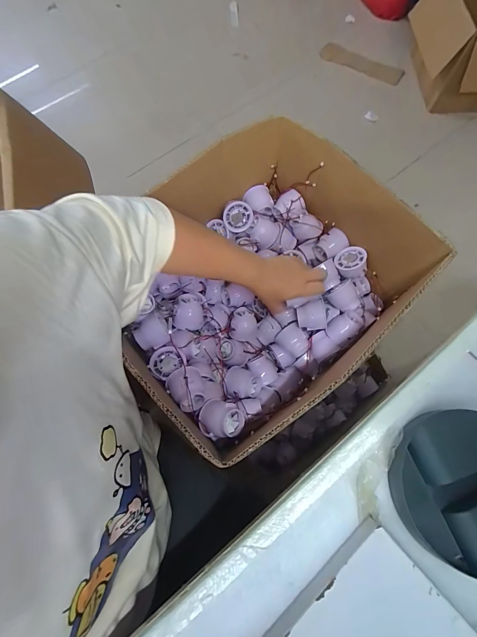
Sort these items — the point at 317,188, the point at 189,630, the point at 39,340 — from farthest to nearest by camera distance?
the point at 317,188 > the point at 189,630 > the point at 39,340

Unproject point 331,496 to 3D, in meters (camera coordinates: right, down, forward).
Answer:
(0.107, 0.203, 0.352)

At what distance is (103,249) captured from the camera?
32.4cm

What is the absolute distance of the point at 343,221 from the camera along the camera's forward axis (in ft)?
1.920

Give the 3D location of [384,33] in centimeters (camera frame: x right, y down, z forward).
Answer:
(75.3, -146.9, 158.7)

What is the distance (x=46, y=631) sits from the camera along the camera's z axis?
0.798 ft

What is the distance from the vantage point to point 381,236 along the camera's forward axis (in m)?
0.535

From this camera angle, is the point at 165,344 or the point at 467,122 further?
the point at 467,122

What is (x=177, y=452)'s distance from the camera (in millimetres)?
609

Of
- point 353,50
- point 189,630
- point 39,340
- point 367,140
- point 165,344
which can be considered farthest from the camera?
point 353,50

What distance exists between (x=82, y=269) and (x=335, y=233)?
478mm

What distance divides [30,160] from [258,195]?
1.664 feet

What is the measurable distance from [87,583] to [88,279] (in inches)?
11.11

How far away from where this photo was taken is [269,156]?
1.890ft

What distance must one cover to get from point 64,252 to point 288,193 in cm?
47.0

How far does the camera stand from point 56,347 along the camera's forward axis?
10.35 inches

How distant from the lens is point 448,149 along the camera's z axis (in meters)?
1.393

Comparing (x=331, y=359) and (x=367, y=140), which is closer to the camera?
(x=331, y=359)

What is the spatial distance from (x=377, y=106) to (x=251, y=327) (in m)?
1.492

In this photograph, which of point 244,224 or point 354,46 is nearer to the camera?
point 244,224

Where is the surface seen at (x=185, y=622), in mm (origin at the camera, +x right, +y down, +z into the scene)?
(-56, 317, 321)

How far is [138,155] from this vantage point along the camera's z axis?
179.5cm

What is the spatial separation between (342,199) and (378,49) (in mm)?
1642
